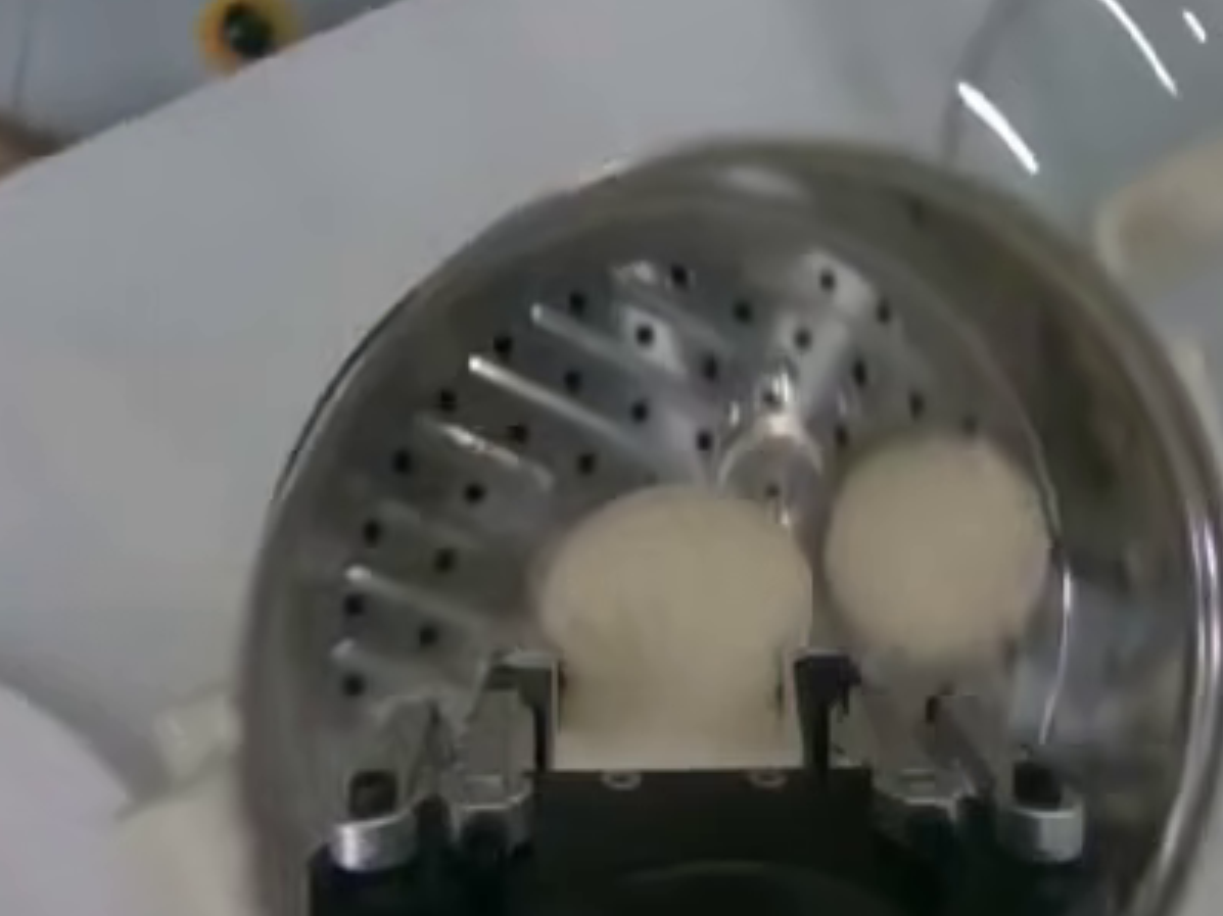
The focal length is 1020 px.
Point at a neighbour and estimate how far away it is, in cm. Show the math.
Position in the image: (936, 537)
Opposite edges: (888, 651), (985, 443)
Size in pixels = √((985 − 888)² + (651 − 443)²) = 230 px
True size ≈ 7.4 cm
Depth = focal length × true size / size in pixels = 1020 × 7.4 / 230 = 32.8 cm
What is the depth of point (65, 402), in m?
0.418
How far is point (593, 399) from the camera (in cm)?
32.3
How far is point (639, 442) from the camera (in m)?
0.328
